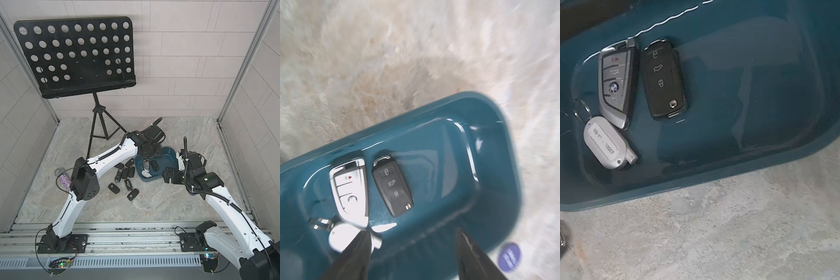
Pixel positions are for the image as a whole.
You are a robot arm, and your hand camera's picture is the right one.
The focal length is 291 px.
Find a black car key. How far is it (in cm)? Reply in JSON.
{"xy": [664, 79], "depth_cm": 25.1}
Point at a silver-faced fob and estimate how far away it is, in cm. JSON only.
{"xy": [616, 85], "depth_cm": 27.3}
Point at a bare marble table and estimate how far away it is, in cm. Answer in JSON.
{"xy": [705, 260], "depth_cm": 23.8}
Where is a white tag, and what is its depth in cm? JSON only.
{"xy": [607, 142], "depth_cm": 27.0}
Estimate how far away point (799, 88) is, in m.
0.221
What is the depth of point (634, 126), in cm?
27.5
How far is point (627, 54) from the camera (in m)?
0.271
